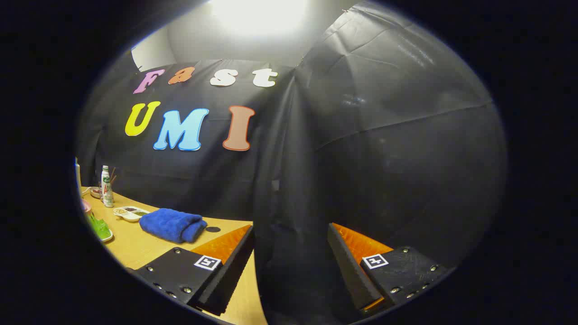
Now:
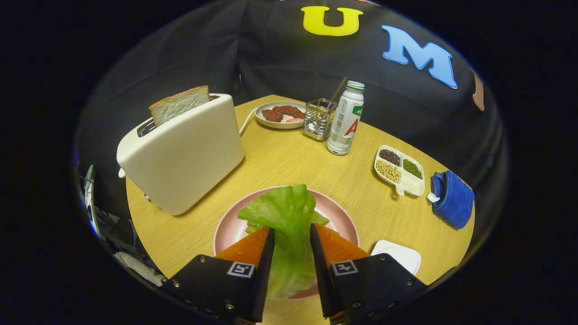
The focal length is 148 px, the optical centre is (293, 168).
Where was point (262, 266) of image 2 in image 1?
on the gripper
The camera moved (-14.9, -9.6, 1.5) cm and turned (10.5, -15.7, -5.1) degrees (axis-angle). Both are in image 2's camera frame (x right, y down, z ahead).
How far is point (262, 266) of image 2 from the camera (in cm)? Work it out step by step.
In image 1: it moves with the camera, so can't triangulate
Estimated depth ~ 7.2 cm
